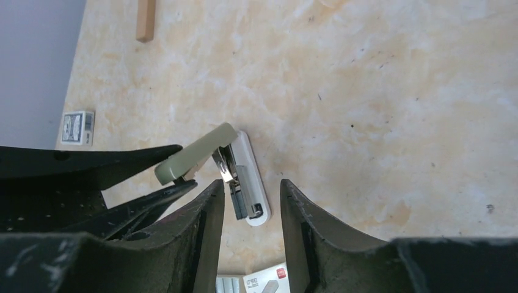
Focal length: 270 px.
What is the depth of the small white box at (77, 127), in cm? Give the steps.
Real size ≈ 6.3 cm
Endpoints: (76, 144), (79, 111)
Size in the image = √((79 - 76)² + (144 - 111)²) = 33 px
Depth = focal length · real size / size in the image = 270 · 6.3 / 33 = 51.5 cm
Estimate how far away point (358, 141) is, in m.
0.23
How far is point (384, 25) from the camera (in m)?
0.23
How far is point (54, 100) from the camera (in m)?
0.61
